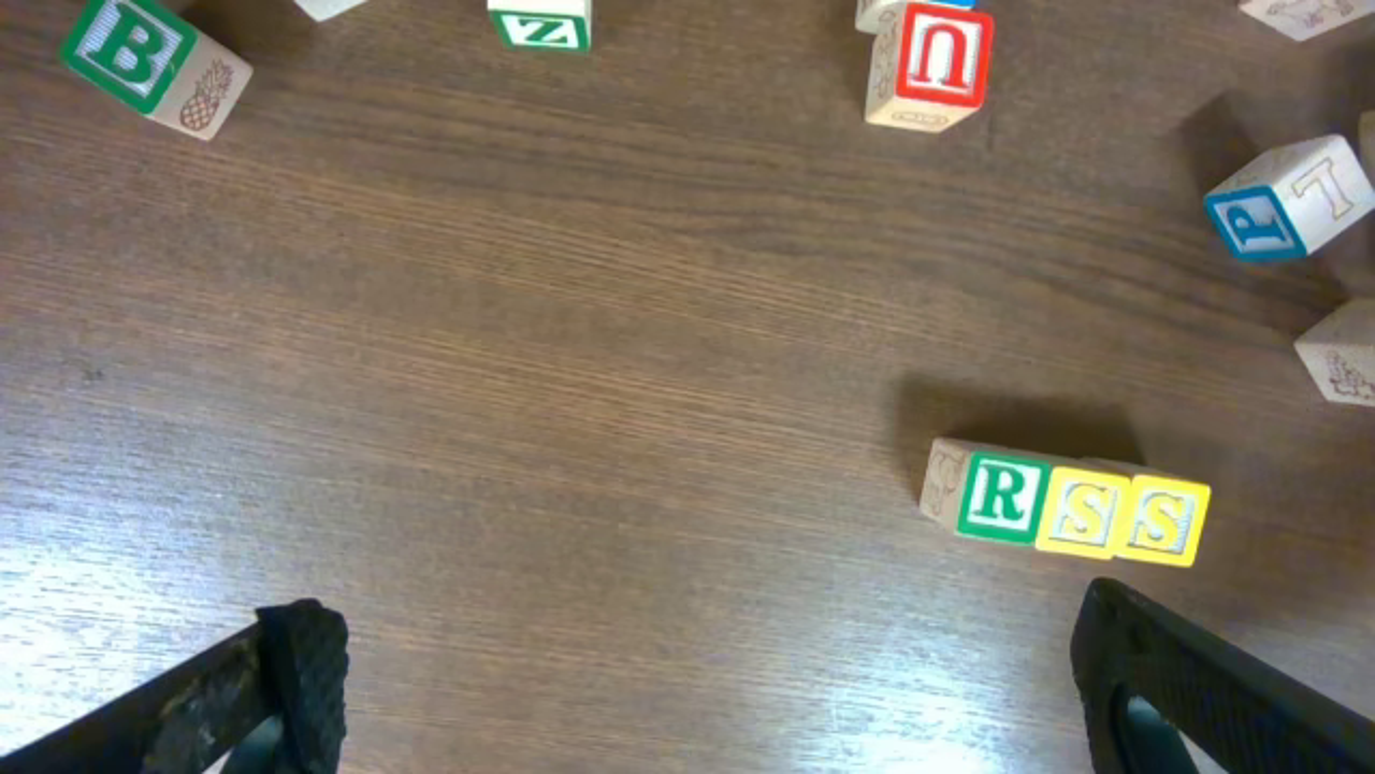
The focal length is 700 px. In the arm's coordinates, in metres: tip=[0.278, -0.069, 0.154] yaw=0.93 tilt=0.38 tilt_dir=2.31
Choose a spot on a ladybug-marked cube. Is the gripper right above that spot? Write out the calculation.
Ladybug-marked cube: pixel (1296, 196)
Going straight down, the gripper lands at: (651, 443)
Gap right in the picture ≈ 0.222 m
Gap up in the picture ≈ 0.091 m
Picture right, in the arm's axes = (cos(yaw), sin(yaw)) = (cos(0.93), sin(0.93)) = (0.598, 0.802)
Picture up, in the arm's axes = (-sin(yaw), cos(yaw)) = (-0.802, 0.598)
Move = gap right × picture right + gap up × picture up = 0.222 × (0.598, 0.802) + 0.091 × (-0.802, 0.598) = (0.060, 0.232) m
Goal = tip + move = (0.278, -0.069) + (0.060, 0.232) = (0.338, 0.163) m
Length of the move = √(0.060² + 0.232²) = 0.240 m
Lined up (within 0.02 m)? 0.240 ≥ 0.02, so no
